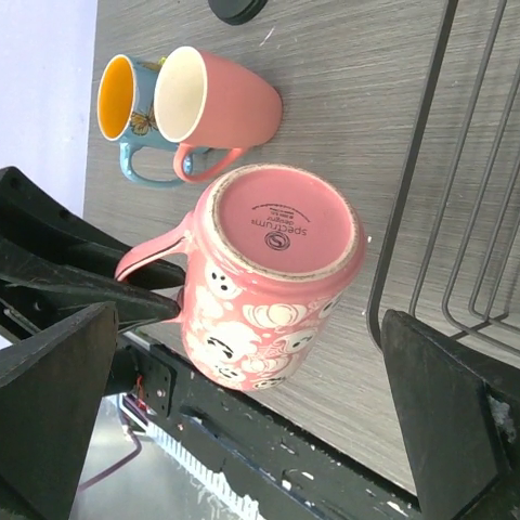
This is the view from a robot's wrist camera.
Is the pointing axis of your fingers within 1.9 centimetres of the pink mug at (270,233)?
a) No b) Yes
a) No

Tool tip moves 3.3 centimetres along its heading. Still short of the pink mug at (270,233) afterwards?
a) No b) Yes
b) Yes

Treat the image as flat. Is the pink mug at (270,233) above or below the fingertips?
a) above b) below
a) above

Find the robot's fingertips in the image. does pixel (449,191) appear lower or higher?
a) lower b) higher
b) higher

